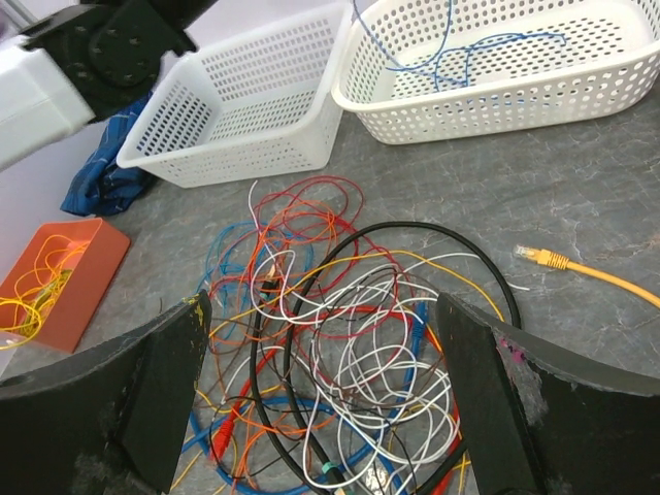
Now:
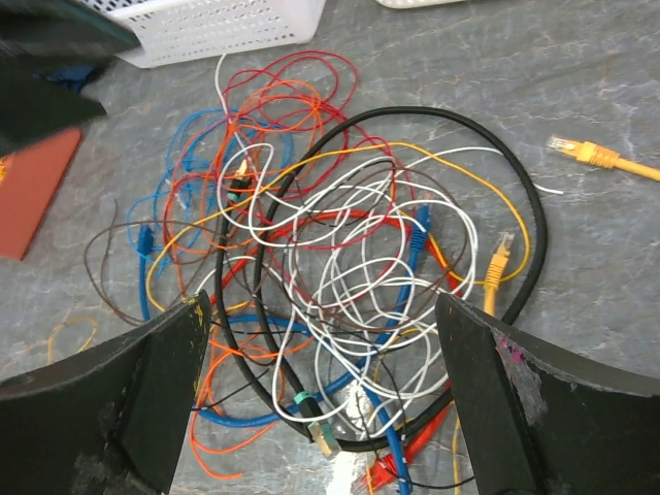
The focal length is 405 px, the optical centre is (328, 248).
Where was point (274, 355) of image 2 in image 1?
[303, 431]
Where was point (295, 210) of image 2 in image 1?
[316, 306]
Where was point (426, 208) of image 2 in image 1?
[423, 304]
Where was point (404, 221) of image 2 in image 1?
[406, 314]
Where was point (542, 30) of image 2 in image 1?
[504, 162]
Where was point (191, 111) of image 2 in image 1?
[226, 223]
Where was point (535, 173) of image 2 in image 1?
[508, 274]
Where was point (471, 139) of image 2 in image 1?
[456, 247]
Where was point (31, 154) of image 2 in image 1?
[90, 260]
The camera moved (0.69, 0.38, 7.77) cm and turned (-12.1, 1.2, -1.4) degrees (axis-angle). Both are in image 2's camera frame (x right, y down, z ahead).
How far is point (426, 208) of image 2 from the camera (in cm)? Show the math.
In image 1: (423, 304)
Lens distortion: small
With the camera's turn undone = (423, 304) rotated by (12.1, -1.2, 1.4) degrees = (413, 220)
Shift in x = 413 - 426 = -13 px
Pixels from centre = 413 - 328 = 85 px
Depth = (focal length · move right - pixels from centre · move ahead) / shift = (405 · 0.69 - 85 · 7.77) / (-13) = (279.45 - 660.45) / (-13) = -381 / (-13) = 29.3 cm
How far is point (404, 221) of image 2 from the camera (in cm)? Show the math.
In image 1: (406, 314)
Lens distortion: small
With the camera's turn undone = (406, 314) rotated by (12.1, -1.2, 1.4) degrees = (396, 230)
Shift in y = 230 - 221 = 9 px, too small to triangulate
Depth by eye ≈ 31.0 cm
